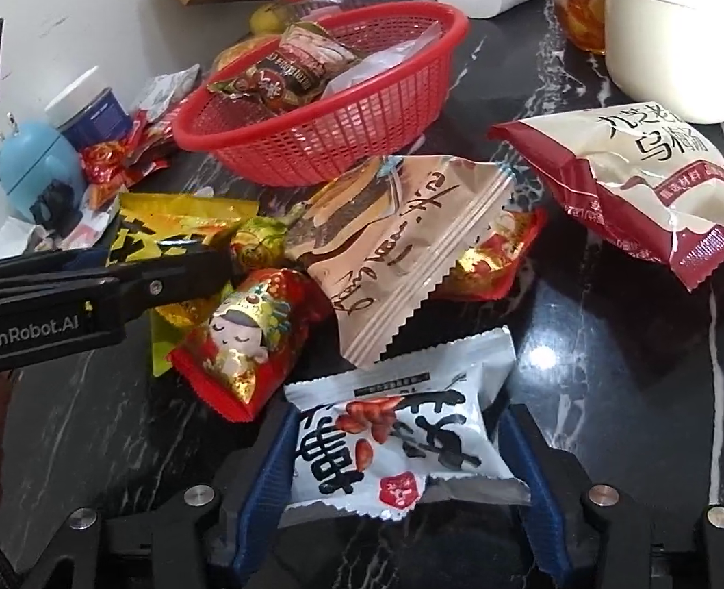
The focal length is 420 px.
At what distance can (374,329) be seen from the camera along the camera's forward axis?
0.109 meters

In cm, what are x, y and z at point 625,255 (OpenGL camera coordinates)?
(10.3, 1.6, -14.2)

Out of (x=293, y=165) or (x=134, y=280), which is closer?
(x=134, y=280)

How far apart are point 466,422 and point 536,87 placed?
0.230 meters

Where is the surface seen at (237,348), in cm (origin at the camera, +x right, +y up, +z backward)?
(-4.1, -1.7, -13.2)

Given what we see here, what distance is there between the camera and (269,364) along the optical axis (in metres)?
0.137

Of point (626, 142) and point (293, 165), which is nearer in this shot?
point (626, 142)

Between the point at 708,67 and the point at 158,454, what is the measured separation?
0.320m

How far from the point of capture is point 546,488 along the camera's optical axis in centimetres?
7.4

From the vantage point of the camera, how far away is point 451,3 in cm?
34.1

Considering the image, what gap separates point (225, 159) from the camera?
0.194m

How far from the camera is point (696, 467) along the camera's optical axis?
90 millimetres

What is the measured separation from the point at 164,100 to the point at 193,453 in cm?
39.6

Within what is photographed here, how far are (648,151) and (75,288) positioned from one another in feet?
0.611

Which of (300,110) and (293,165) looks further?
(293,165)

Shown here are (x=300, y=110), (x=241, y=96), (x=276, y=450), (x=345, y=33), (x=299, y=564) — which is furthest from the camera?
(x=345, y=33)

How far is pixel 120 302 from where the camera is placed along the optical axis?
11.1 centimetres

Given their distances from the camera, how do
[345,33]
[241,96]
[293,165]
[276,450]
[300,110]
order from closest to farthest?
1. [276,450]
2. [300,110]
3. [293,165]
4. [241,96]
5. [345,33]

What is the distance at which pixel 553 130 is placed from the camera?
0.129 m

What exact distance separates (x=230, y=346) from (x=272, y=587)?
8.2cm

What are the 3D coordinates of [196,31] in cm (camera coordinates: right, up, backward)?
(-25.7, 39.0, -50.8)

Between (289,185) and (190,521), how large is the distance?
0.179 metres

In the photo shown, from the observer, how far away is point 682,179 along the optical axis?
107 mm
